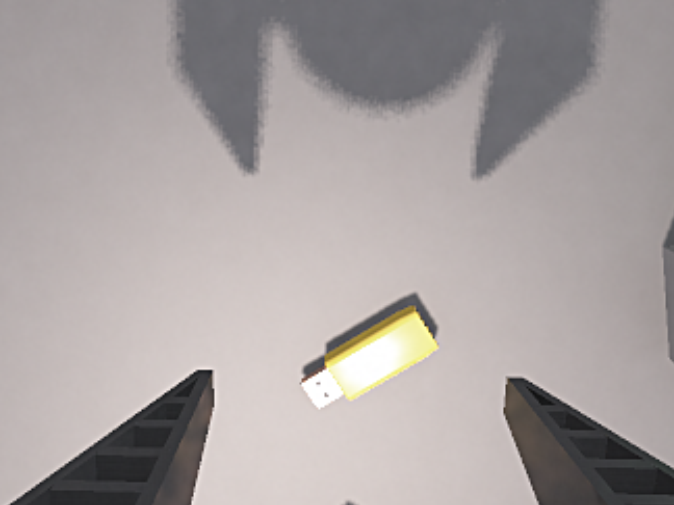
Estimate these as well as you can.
1. What's the z-distance of the USB stick located at (371, 358) from the camera?
0.255 metres
2. need distance the surface at (390, 131) to the USB stick located at (371, 358)
0.081 metres
3. Give me the range from the camera to the surface at (40, 327).
0.260 metres
4. Give me the depth of the surface at (310, 385).
0.260 metres
